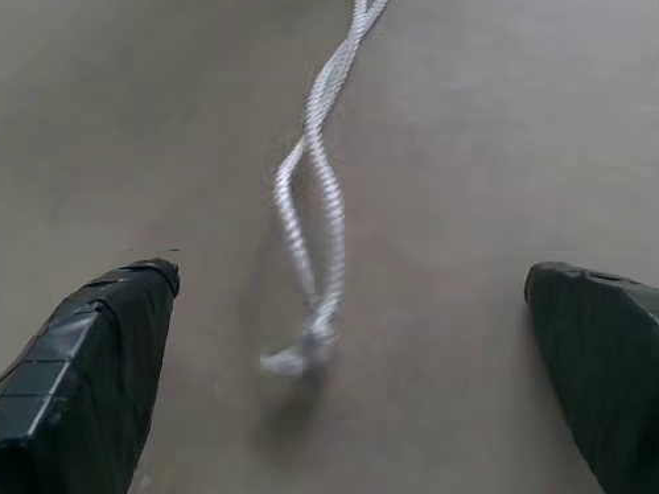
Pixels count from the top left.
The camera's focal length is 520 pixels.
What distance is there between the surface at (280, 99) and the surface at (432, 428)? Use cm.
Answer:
About 9 centimetres
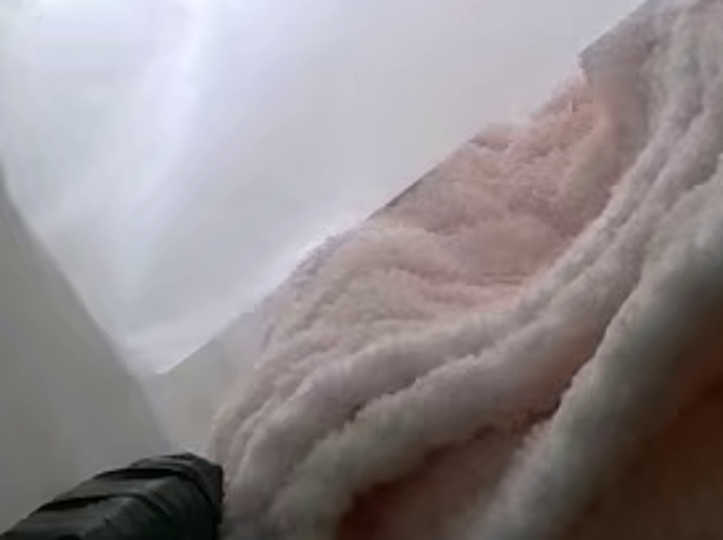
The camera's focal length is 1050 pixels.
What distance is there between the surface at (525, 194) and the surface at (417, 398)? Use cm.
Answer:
About 5 centimetres
